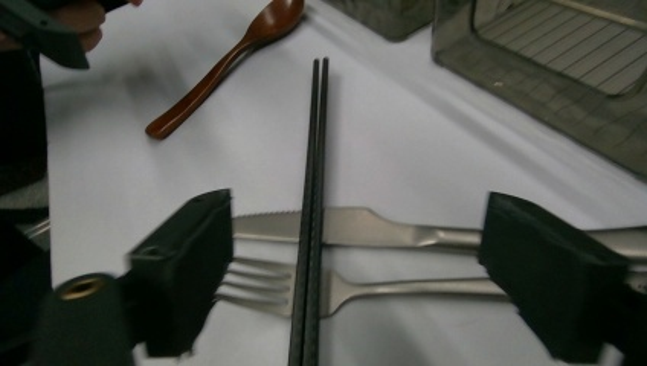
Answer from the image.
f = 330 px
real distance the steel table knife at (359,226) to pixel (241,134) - 4in
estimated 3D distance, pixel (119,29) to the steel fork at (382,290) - 16in
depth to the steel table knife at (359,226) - 6in
